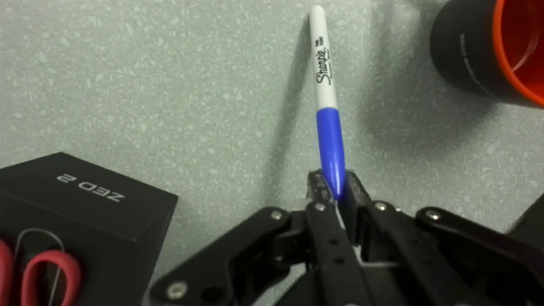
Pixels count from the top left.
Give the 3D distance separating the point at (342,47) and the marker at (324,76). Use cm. About 5.3 centimetres, straight-line.
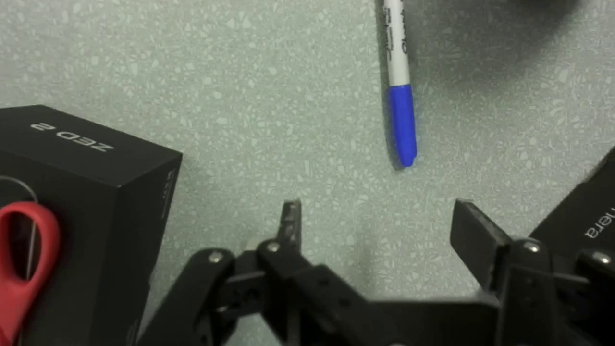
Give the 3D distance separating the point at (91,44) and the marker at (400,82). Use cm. About 19.6 centimetres, straight-line.
